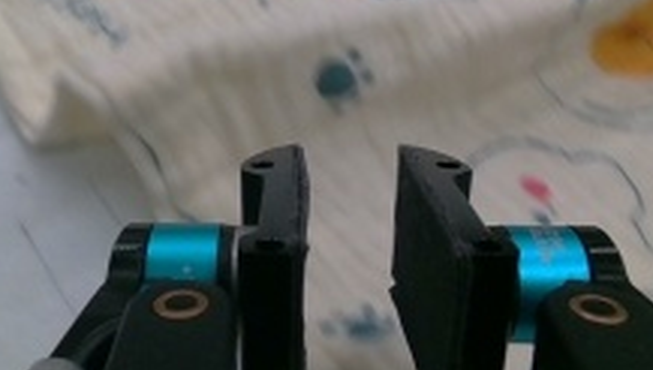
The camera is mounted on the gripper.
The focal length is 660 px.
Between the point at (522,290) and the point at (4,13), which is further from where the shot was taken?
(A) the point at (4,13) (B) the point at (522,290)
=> A
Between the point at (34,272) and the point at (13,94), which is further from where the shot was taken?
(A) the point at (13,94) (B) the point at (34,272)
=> A
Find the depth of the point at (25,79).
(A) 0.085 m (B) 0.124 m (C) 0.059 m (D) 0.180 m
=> D
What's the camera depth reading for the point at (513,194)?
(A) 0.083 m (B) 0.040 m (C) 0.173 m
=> C
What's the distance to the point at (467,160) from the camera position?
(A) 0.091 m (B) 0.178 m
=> B
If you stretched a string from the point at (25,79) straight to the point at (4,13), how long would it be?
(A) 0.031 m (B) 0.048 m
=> A
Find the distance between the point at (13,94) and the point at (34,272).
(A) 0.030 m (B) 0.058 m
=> B
